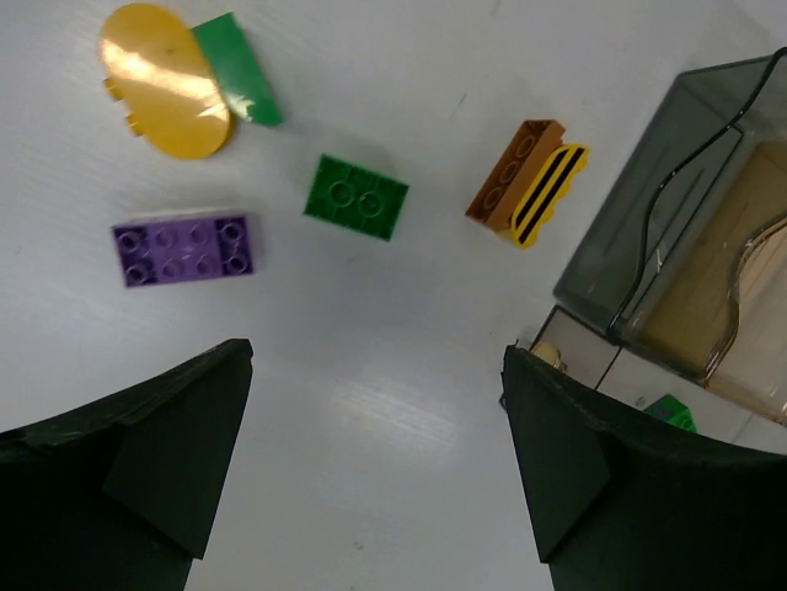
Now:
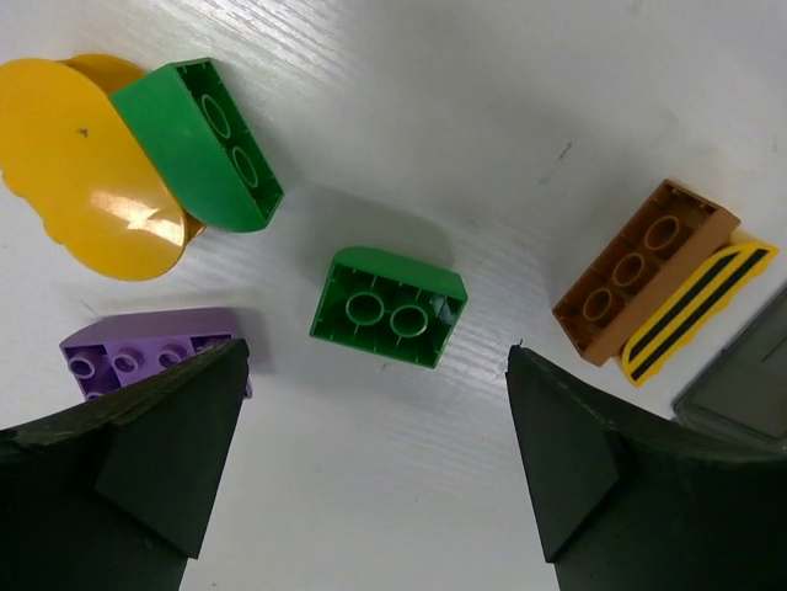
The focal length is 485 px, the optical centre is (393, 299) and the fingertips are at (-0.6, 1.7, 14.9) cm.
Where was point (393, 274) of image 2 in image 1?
[361, 167]
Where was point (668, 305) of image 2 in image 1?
[532, 188]
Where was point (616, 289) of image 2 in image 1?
[503, 186]
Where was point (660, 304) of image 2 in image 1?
[528, 184]
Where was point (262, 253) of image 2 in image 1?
[264, 166]
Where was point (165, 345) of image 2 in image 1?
[196, 225]
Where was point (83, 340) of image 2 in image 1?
[130, 223]
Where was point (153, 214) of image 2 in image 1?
[210, 109]
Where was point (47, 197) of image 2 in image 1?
[138, 98]
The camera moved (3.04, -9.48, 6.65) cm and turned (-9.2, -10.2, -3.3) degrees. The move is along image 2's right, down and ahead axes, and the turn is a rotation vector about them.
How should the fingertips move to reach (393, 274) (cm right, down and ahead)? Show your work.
Match in image 1: (361, 167)
Lens distortion: small
Without the rotation = (361, 167) rotated by (9.2, 10.2, 3.3) degrees = (459, 78)
Parallax in y = 78 - 274 = -196 px
Pixels from centre = 78 - 299 = -221 px
Depth = (focal length · move down - pixels from centre · move ahead) / parallax = (485 · (-9.48) - (-221) · 6.65) / (-196) = (-4597.8 - (-1469.65)) / (-196) = -3128.15 / (-196) = 16.0 cm
Right of the camera = (x - centre x) · depth / focal length = (393 - 393) · 16.0 / 485 = 0.0 cm
Down from the camera = (y - centre y) · depth / focal length = (274 - 299) · 16.0 / 485 = -0.8 cm
From the fingertips = (right, down, depth) - fingertips = (0.0, -0.8, 16.0) - (-0.6, 1.7, 14.9) = (0.6, -2.5, 1.1) cm
Between the fingers? no
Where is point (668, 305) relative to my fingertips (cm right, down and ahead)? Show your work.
Match in image 1: (532, 188)
Lens distortion: small
Without the rotation = (532, 188) rotated by (9.2, 10.2, 3.3) degrees = (652, 102)
Parallax in y = 102 - 305 = -203 px
Pixels from centre = 102 - 299 = -197 px
Depth = (focal length · move down - pixels from centre · move ahead) / parallax = (485 · (-9.48) - (-197) · 6.65) / (-203) = (-4597.8 - (-1310.05)) / (-203) = -3287.75 / (-203) = 16.2 cm
Right of the camera = (x - centre x) · depth / focal length = (668 - 393) · 16.2 / 485 = 9.2 cm
Down from the camera = (y - centre y) · depth / focal length = (305 - 299) · 16.2 / 485 = 0.2 cm
From the fingertips = (right, down, depth) - fingertips = (9.2, 0.2, 16.2) - (-0.6, 1.7, 14.9) = (9.8, -1.5, 1.3) cm
Between the fingers? no
